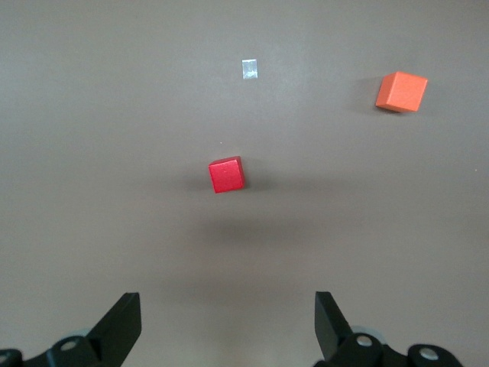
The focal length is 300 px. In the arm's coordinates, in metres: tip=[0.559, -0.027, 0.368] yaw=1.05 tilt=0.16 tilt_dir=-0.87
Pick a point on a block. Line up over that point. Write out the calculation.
Block: at (401, 92)
Where the gripper would land: (252, 171)
Offset right in the picture ~ 0.229 m
Offset up in the picture ~ 0.129 m
Picture right, in the arm's axes = (cos(yaw), sin(yaw)) = (cos(1.05), sin(1.05)) = (0.498, 0.867)
Picture up, in the arm's axes = (-sin(yaw), cos(yaw)) = (-0.867, 0.498)
Move = offset right * picture right + offset up * picture up = 0.229 * (0.498, 0.867) + 0.129 * (-0.867, 0.498) = (0.002, 0.263) m
New position = tip + move = (0.559, -0.027) + (0.002, 0.263) = (0.561, 0.236) m
Length of the move = sqrt(0.002**2 + 0.263**2) = 0.263 m
Lined up before moving (within 0.02 m)? 0.263 >= 0.02, so no
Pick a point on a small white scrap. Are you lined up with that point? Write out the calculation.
Small white scrap: at (250, 70)
Where the gripper would land: (252, 171)
Offset right in the picture ~ -0.003 m
Offset up in the picture ~ 0.169 m
Picture right, in the arm's axes = (cos(yaw), sin(yaw)) = (cos(1.05), sin(1.05)) = (0.498, 0.867)
Picture up, in the arm's axes = (-sin(yaw), cos(yaw)) = (-0.867, 0.498)
Move = offset right * picture right + offset up * picture up = -0.003 * (0.498, 0.867) + 0.169 * (-0.867, 0.498) = (-0.148, 0.082) m
New position = tip + move = (0.559, -0.027) + (-0.148, 0.082) = (0.411, 0.055) m
Length of the move = sqrt((-0.148)**2 + 0.082**2) = 0.169 m
Lined up (within 0.02 m)? 0.169 >= 0.02, so no
